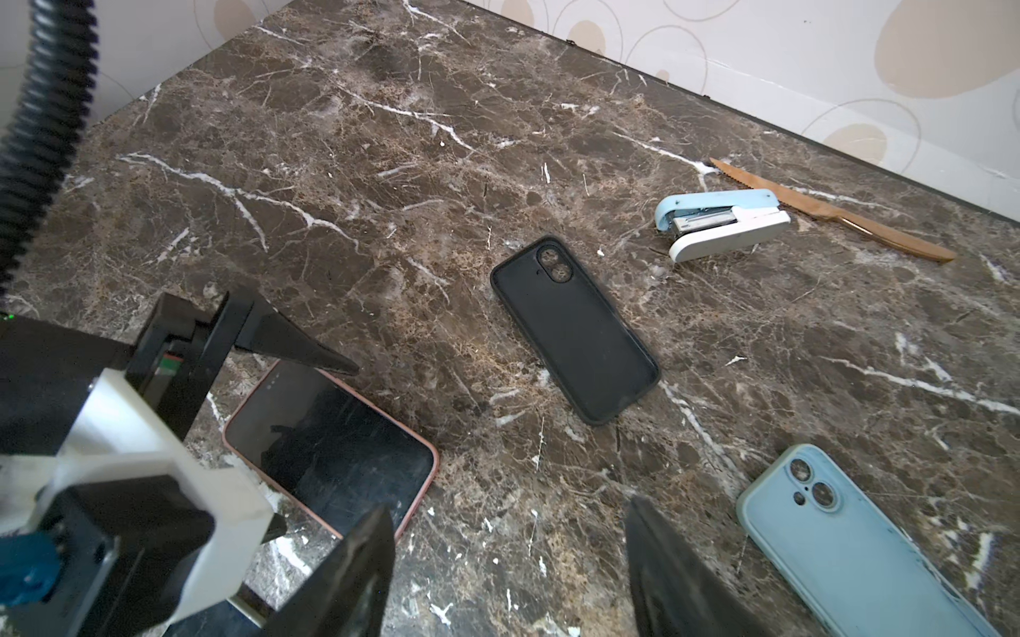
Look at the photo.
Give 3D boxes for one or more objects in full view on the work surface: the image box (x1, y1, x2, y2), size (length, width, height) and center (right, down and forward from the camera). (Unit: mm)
- blue and white stapler: [655, 189, 790, 263]; [103, 52, 29]; [181, -76, 315] mm

